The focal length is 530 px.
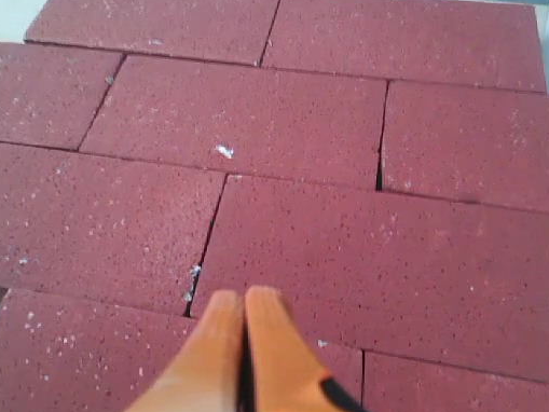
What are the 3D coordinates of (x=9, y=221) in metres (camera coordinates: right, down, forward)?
(-0.196, 0.012, 0.388)

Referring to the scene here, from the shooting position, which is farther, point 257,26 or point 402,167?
point 257,26

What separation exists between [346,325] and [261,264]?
6.8cm

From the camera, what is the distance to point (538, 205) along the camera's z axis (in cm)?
38.3

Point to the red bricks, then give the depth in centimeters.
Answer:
[284,124], 43.3 centimeters

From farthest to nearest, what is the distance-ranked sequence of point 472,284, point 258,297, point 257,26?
point 257,26
point 472,284
point 258,297

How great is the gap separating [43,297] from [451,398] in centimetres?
26.2

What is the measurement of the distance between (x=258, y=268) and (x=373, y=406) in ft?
0.36

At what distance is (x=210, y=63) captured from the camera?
47.5cm

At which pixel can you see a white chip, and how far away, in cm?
[223, 151], 42.0 cm

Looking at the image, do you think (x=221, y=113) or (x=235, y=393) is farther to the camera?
(x=221, y=113)

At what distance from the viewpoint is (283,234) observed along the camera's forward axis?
1.230 ft

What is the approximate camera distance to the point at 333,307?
345 millimetres

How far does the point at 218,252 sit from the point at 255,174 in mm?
73

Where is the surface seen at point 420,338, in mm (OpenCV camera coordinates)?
(88, 80, 334)

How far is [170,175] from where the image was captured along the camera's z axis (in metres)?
0.41

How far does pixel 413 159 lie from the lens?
0.41m

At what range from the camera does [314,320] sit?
1.117 ft

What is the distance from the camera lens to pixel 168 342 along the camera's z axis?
13.16 inches
